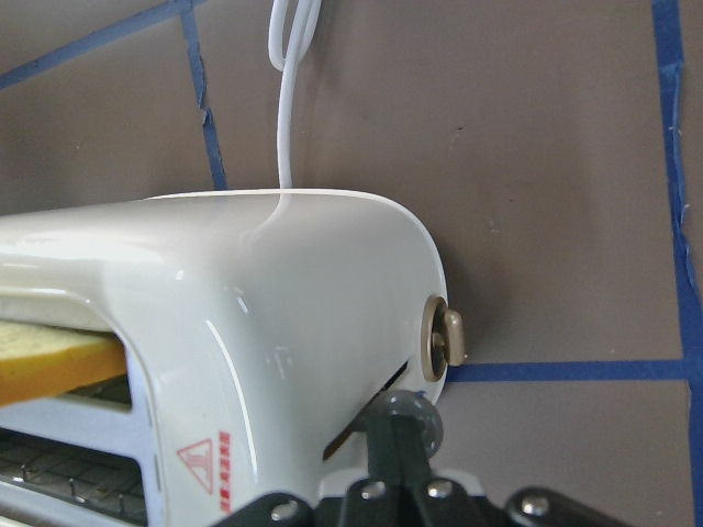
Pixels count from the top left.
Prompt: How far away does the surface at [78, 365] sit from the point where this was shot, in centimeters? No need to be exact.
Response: 15

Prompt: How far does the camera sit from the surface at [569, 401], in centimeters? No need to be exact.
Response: 26

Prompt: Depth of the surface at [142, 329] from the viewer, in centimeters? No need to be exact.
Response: 14

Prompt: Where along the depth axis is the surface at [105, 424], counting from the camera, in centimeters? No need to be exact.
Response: 16

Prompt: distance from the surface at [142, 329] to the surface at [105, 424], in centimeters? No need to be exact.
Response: 4

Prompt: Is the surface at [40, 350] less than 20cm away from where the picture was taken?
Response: Yep

